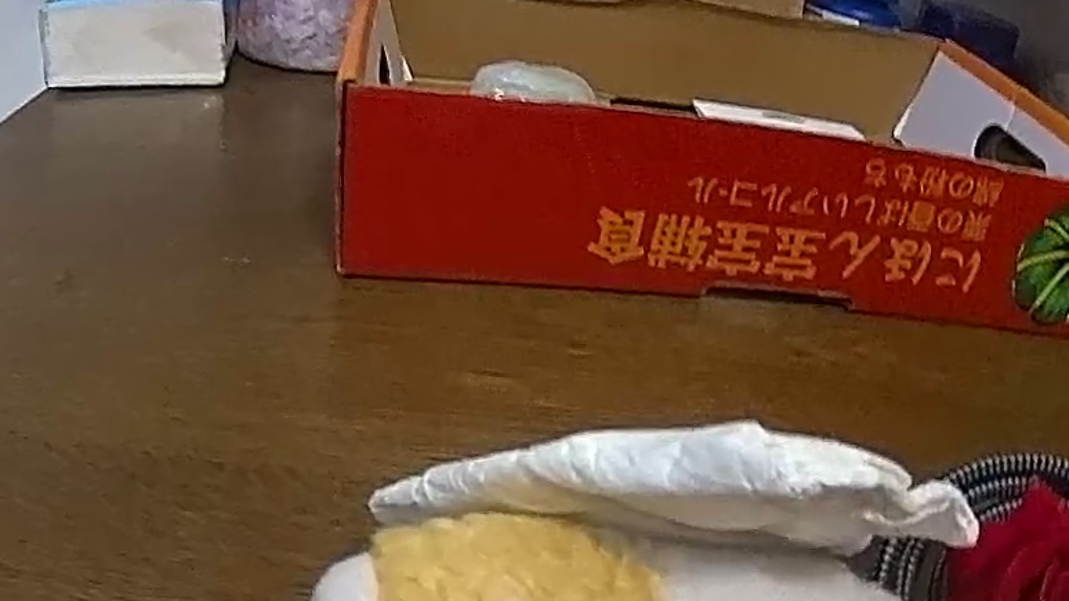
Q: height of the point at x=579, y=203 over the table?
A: About 3.6 centimetres.
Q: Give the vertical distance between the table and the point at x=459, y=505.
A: About 6.1 centimetres.
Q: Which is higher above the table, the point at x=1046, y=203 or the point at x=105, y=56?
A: The point at x=1046, y=203.
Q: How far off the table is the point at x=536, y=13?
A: About 5.1 centimetres.
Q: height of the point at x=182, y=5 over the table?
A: About 4.8 centimetres.
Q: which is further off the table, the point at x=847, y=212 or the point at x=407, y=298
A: The point at x=847, y=212.
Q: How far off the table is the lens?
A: About 16.8 centimetres.
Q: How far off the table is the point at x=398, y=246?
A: About 1.5 centimetres.
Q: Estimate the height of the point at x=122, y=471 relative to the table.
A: About 0.0 centimetres.
